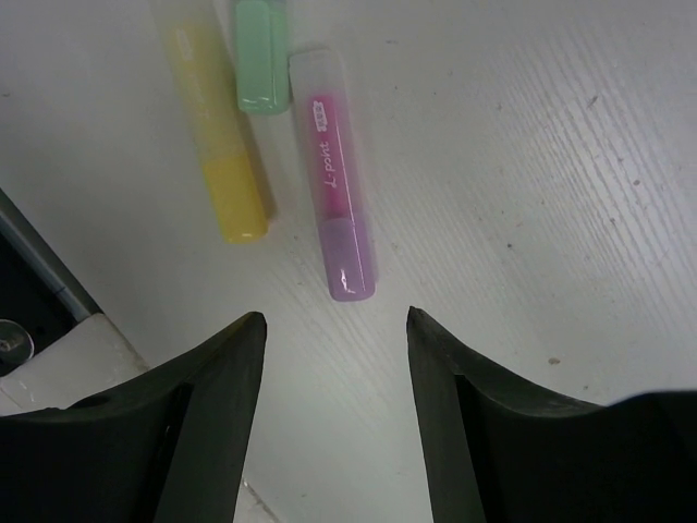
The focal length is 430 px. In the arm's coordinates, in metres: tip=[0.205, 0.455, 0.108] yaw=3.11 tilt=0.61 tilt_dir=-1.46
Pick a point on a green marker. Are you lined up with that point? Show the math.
Green marker: at (259, 19)
Spot straight below the gripper: (352, 270)
Gap right in the image ≈ -0.037 m
Gap up in the image ≈ 0.110 m
Image right, in the arm's axes = (cos(yaw), sin(yaw)) = (cos(3.11), sin(3.11)) = (-1.000, 0.032)
Image up, in the arm's axes = (-sin(yaw), cos(yaw)) = (-0.032, -1.000)
Move = gap right × image right + gap up × image up = -0.037 × (-1.000, 0.032) + 0.110 × (-0.032, -1.000) = (0.033, -0.111) m
Target = tip + move = (0.205, 0.455) + (0.033, -0.111) = (0.238, 0.344) m
Length of the move = √(0.033² + (-0.111)²) = 0.116 m
Lined up (within 0.02 m)? 0.116 ≥ 0.02, so no
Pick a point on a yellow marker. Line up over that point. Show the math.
Yellow marker: at (187, 24)
Spot straight below the gripper: (352, 270)
Gap right in the image ≈ -0.075 m
Gap up in the image ≈ 0.112 m
Image right, in the arm's axes = (cos(yaw), sin(yaw)) = (cos(3.11), sin(3.11)) = (-1.000, 0.032)
Image up, in the arm's axes = (-sin(yaw), cos(yaw)) = (-0.032, -1.000)
Move = gap right × image right + gap up × image up = -0.075 × (-1.000, 0.032) + 0.112 × (-0.032, -1.000) = (0.071, -0.114) m
Target = tip + move = (0.205, 0.455) + (0.071, -0.114) = (0.276, 0.341) m
Length of the move = √(0.071² + (-0.114)²) = 0.134 m
Lined up to begin with (within 0.02 m)? 0.134 ≥ 0.02, so no
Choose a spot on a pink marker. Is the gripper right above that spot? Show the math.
Pink marker: at (316, 70)
Spot straight below the gripper: (352, 270)
Gap right in the image ≈ -0.016 m
Gap up in the image ≈ 0.091 m
Image right, in the arm's axes = (cos(yaw), sin(yaw)) = (cos(3.11), sin(3.11)) = (-1.000, 0.032)
Image up, in the arm's axes = (-sin(yaw), cos(yaw)) = (-0.032, -1.000)
Move = gap right × image right + gap up × image up = -0.016 × (-1.000, 0.032) + 0.091 × (-0.032, -1.000) = (0.013, -0.092) m
Target = tip + move = (0.205, 0.455) + (0.013, -0.092) = (0.218, 0.363) m
Length of the move = √(0.013² + (-0.092)²) = 0.093 m
Lined up (within 0.02 m)? 0.093 ≥ 0.02, so no
